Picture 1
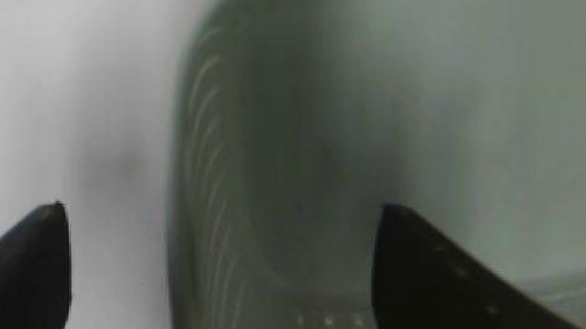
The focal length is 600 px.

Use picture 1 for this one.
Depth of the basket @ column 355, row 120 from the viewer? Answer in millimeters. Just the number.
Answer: 210
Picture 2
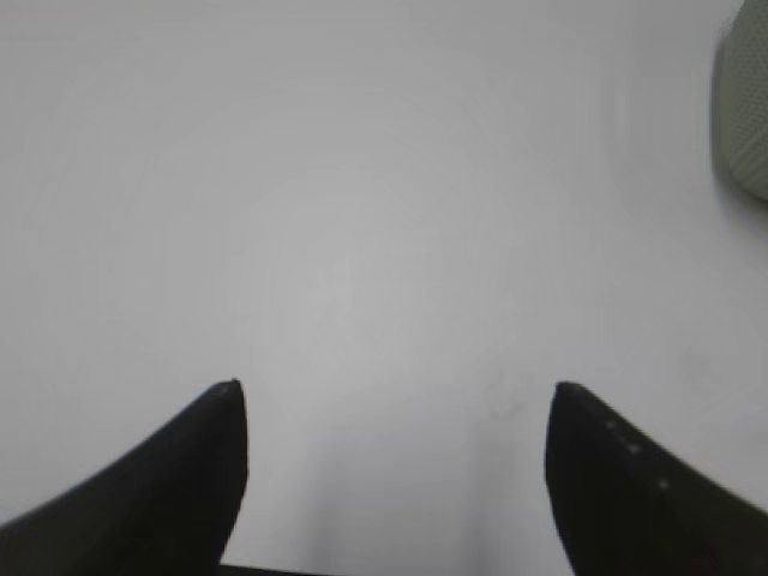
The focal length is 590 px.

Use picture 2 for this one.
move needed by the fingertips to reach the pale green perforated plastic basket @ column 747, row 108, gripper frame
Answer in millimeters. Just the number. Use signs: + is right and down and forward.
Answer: +197, -42, +242
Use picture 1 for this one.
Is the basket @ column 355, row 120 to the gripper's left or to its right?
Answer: right
